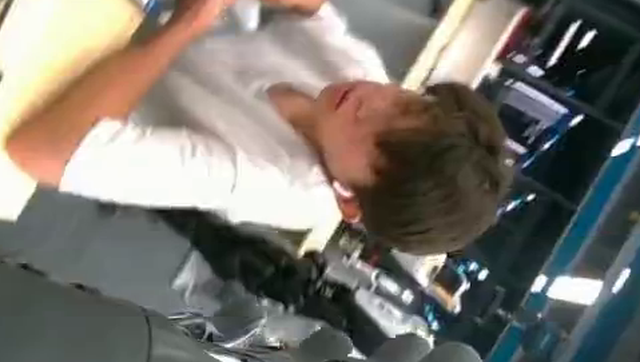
[INFO] the spot at pixel (x=269, y=160) z distance from camera: 72 cm
[INFO] the spot at pixel (x=243, y=160) z distance from camera: 70 cm
[INFO] the spot at pixel (x=126, y=91) z distance from camera: 67 cm
[INFO] the spot at pixel (x=199, y=135) z distance from camera: 69 cm
[INFO] the spot at pixel (x=152, y=20) z distance from camera: 72 cm
[INFO] the spot at pixel (x=384, y=329) z distance from camera: 201 cm
[INFO] the spot at pixel (x=273, y=245) z distance from camera: 222 cm
[INFO] straight-line distance the spot at pixel (x=269, y=160) to the spot at pixel (x=152, y=20): 23 cm
